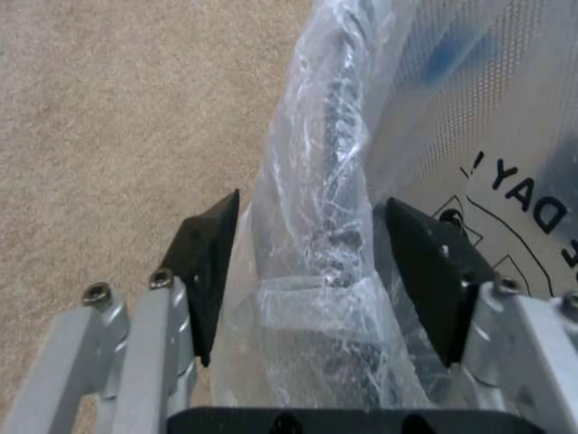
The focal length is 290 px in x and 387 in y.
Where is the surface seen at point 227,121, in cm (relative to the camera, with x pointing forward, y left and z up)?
(35.0, 7.5, 8.8)

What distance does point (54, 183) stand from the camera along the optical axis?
0.310 m

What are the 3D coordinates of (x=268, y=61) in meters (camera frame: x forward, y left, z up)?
(0.374, 0.026, 0.151)

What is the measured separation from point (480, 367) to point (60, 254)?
1.174ft

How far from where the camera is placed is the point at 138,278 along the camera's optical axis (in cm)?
30.0

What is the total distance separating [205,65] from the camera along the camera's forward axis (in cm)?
36.4

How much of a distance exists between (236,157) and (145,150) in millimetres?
104

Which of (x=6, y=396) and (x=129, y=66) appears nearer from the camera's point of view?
(x=6, y=396)

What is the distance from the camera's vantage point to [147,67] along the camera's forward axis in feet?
1.162

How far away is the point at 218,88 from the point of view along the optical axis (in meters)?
0.359

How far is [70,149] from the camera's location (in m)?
0.320

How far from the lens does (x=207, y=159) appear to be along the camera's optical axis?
337 mm

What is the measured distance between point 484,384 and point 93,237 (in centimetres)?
34.2

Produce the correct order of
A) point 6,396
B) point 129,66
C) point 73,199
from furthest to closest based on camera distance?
point 129,66, point 73,199, point 6,396

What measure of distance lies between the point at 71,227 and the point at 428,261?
1.119 ft

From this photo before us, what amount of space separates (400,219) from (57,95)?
1.292 feet

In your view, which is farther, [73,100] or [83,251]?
[73,100]

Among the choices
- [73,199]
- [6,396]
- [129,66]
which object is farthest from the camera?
[129,66]

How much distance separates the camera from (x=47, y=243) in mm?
295

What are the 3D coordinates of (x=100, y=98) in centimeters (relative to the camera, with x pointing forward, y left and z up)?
(33.8, 22.2, 10.6)

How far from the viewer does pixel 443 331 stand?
0.096 meters

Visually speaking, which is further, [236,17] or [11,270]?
[236,17]

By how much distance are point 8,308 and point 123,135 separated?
0.550 ft
